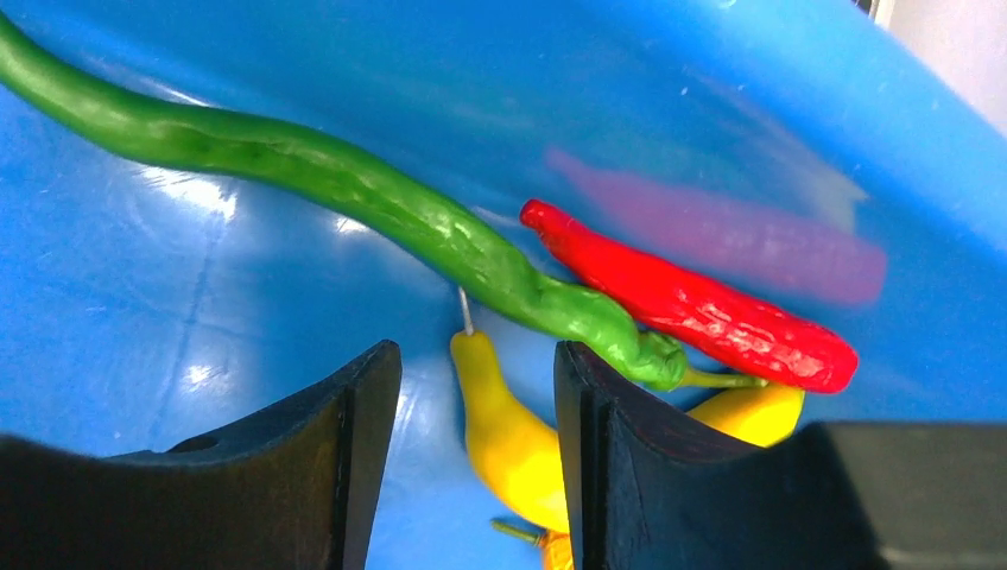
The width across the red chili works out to 2.5 cm.
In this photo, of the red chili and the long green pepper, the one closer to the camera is the long green pepper.
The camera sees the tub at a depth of 14.3 cm.
